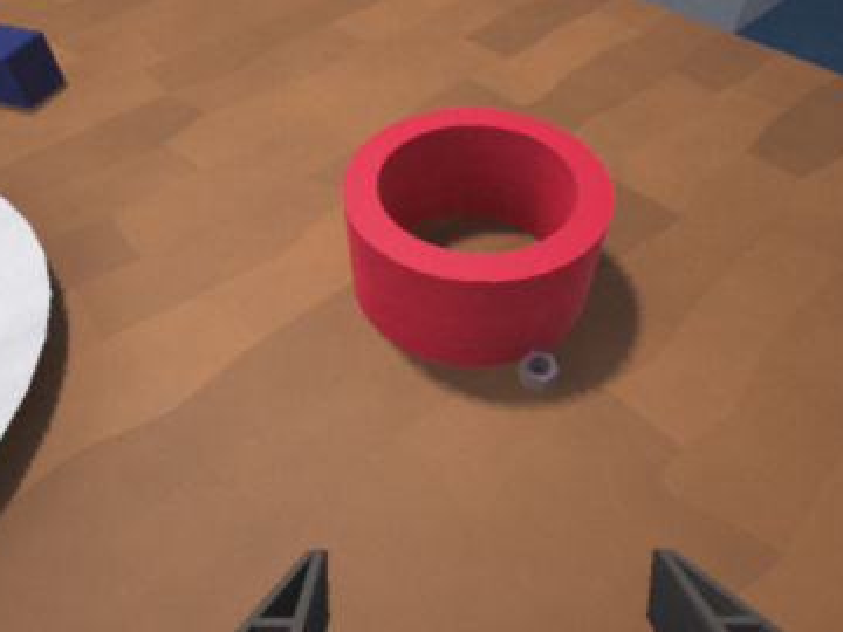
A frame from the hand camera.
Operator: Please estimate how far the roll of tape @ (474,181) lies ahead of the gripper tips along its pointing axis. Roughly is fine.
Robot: 18 centimeters or so.
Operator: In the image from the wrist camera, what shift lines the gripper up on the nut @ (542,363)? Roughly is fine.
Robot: Shift it 3 centimeters to the right and 1 centimeter up.
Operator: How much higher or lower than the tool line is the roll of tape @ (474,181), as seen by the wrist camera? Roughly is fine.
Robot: It's 8 centimeters up.
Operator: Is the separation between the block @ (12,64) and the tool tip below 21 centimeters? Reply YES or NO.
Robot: NO
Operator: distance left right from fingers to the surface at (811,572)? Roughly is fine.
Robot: 11 centimeters to the right to line up with the surface at (811,572).
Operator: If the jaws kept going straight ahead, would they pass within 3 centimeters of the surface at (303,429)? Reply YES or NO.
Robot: NO
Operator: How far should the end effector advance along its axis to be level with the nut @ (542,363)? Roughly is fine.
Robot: Something like 12 centimeters.
